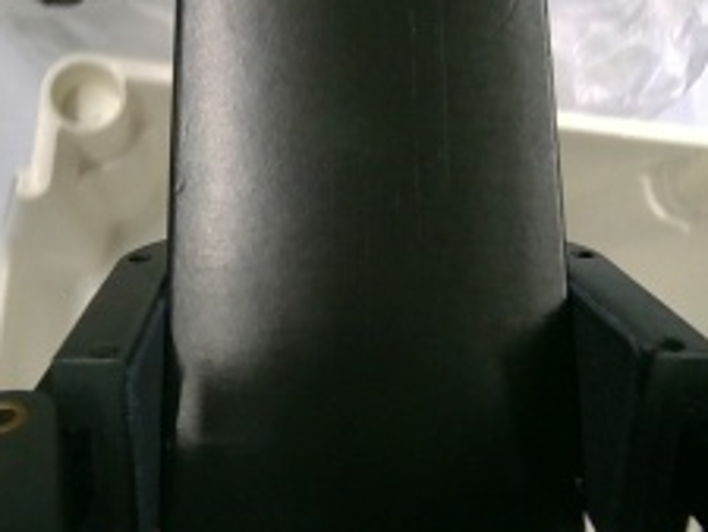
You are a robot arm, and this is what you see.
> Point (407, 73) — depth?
It's 86 millimeters away.
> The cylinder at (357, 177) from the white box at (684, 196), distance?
I'd say 157 millimeters.
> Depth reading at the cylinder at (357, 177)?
84 millimeters or so.
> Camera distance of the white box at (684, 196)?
207 millimeters, roughly.
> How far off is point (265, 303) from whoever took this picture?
Estimated at 81 millimeters.
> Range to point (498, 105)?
Looks like 87 millimeters.
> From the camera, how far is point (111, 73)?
151 millimeters, roughly.
